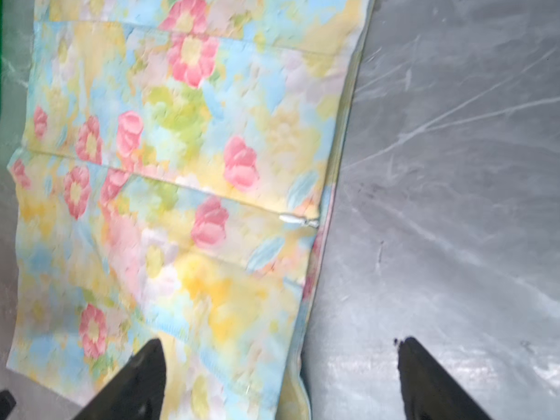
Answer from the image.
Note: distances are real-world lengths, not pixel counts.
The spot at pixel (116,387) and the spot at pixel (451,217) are 164 mm apart.
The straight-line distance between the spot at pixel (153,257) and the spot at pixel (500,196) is 230 mm.
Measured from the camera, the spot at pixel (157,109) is 237 mm away.
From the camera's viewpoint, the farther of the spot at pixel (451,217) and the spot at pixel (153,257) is the spot at pixel (153,257).
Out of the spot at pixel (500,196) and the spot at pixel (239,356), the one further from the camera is the spot at pixel (239,356).
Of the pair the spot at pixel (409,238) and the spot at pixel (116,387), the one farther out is the spot at pixel (409,238).
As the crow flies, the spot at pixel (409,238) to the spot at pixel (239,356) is 123 mm.
